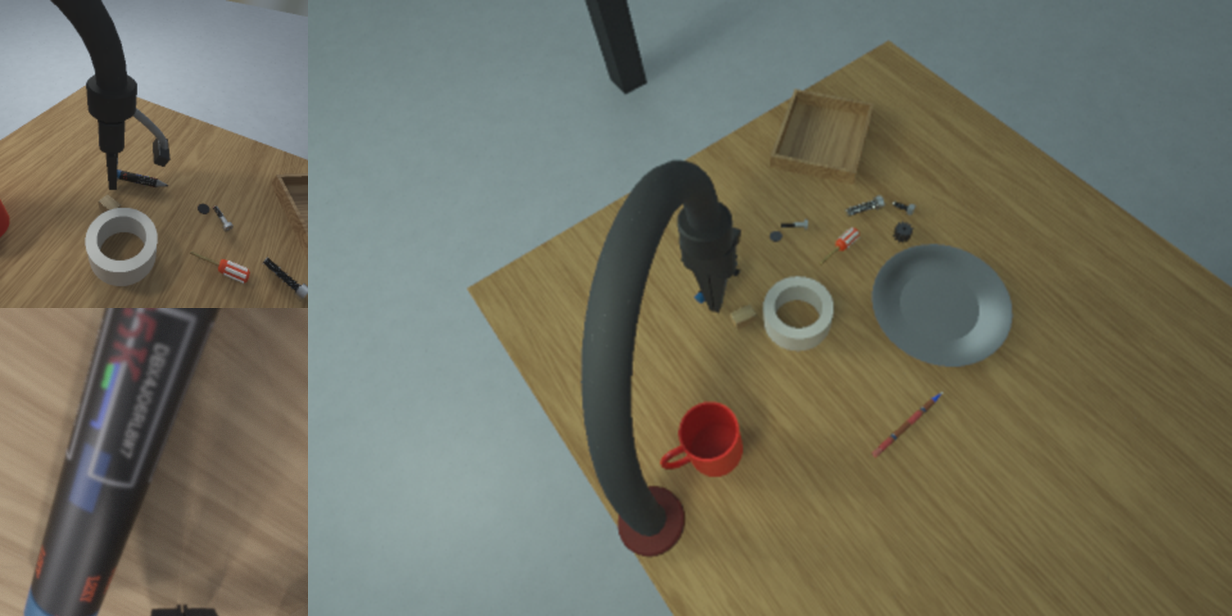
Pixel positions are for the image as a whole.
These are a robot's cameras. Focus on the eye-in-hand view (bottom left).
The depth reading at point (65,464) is 7.1 centimetres.
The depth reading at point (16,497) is 8.9 centimetres.
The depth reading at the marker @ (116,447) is 6.4 centimetres.
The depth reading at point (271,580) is 10.5 centimetres.
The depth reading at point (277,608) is 11.0 centimetres.
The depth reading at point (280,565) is 10.2 centimetres.
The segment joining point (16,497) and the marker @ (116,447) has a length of 3.8 centimetres.
